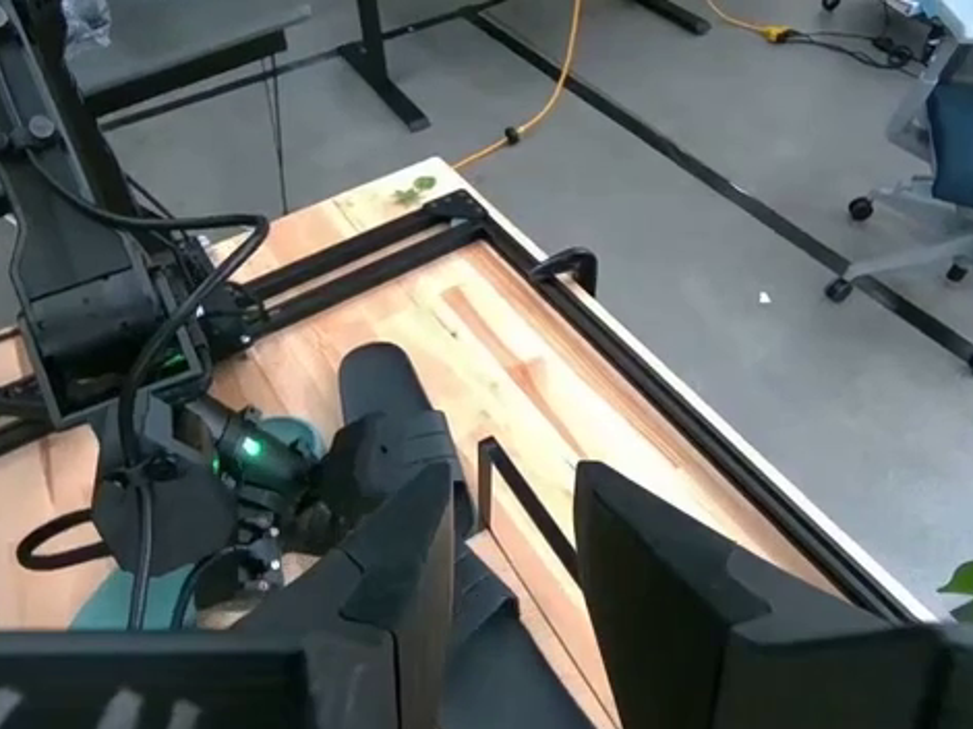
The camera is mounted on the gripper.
[request] How far forward until the jaws are level with the black slide at (508, 703)?
[reply] about 235 mm
[request] Homework: in the wrist camera image, how far above or below the gripper axis is the black slide at (508, 703)?
[reply] down by 295 mm
